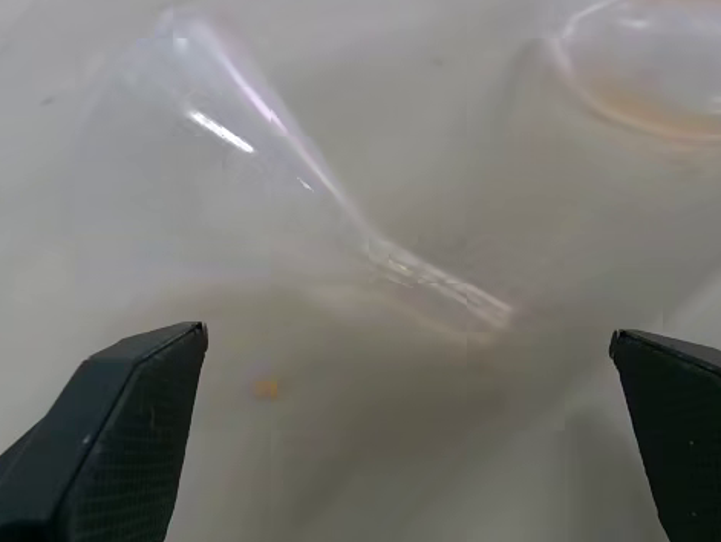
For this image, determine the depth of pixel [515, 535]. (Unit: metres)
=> 0.091
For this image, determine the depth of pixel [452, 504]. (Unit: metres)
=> 0.096
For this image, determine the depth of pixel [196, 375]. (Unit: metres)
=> 0.094
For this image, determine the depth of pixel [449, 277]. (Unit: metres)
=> 0.128
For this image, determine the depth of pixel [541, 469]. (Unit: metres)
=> 0.098
